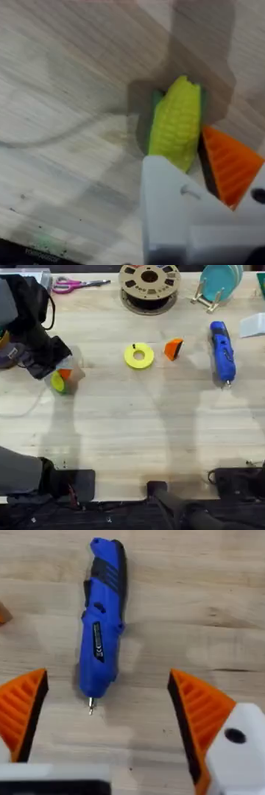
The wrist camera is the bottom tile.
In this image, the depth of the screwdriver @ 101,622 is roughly 33.1 cm.
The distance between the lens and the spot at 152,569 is 37.5 cm.
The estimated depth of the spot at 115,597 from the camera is 33.6 cm.
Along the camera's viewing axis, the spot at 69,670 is 37.1 cm out.
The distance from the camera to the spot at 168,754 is 39.0 cm.
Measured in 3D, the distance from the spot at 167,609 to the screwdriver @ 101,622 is 10.2 cm.
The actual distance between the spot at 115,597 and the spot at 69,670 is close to 12.0 cm.
